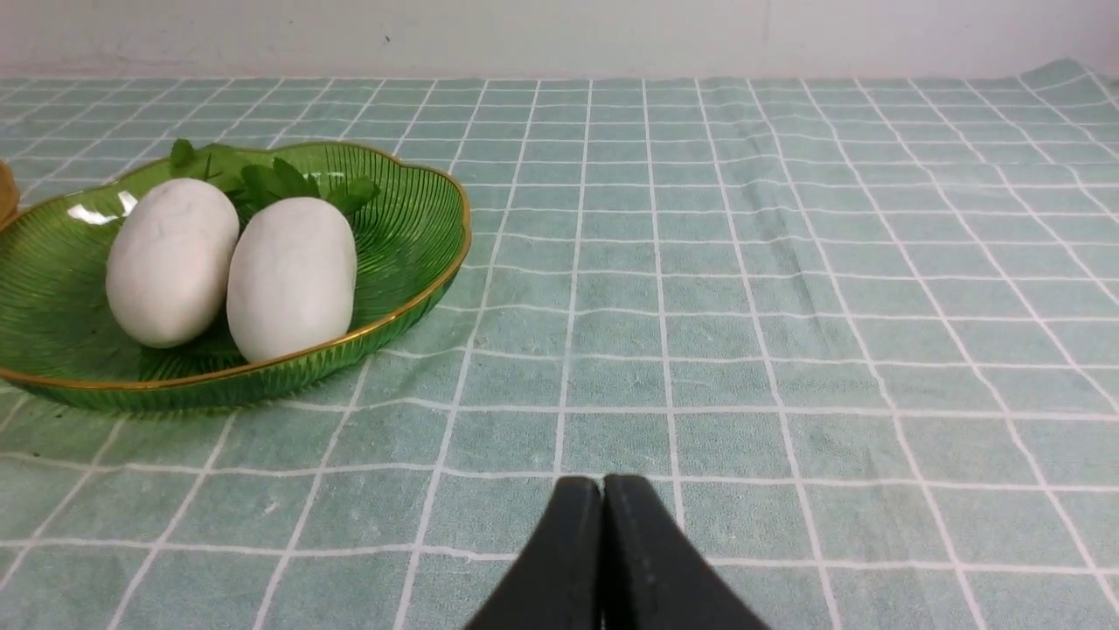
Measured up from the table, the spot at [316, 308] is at 0.037 meters.
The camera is 0.234 meters above the table.
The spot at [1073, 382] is 0.000 meters above the table.
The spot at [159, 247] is 0.050 meters above the table.
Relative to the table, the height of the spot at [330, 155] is 0.038 meters.
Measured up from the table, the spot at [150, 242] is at 0.052 meters.
